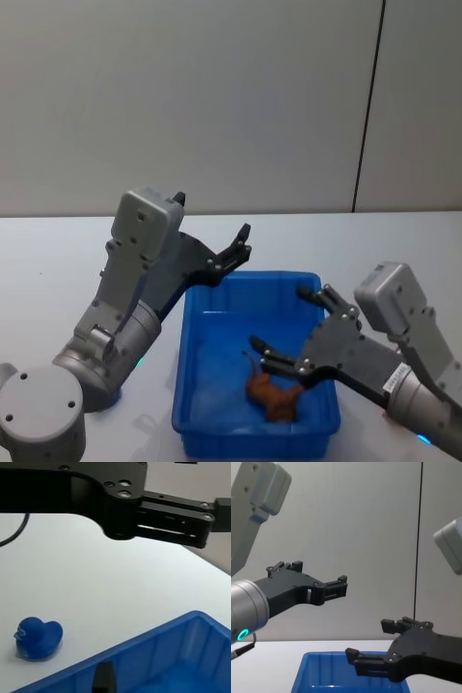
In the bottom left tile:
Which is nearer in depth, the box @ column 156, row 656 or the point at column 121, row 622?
The box @ column 156, row 656
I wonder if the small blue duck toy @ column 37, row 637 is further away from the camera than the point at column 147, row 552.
No
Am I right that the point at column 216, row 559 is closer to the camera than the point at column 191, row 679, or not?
No
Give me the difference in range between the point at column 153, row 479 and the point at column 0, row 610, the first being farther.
9.6 inches
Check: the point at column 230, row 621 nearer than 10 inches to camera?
No
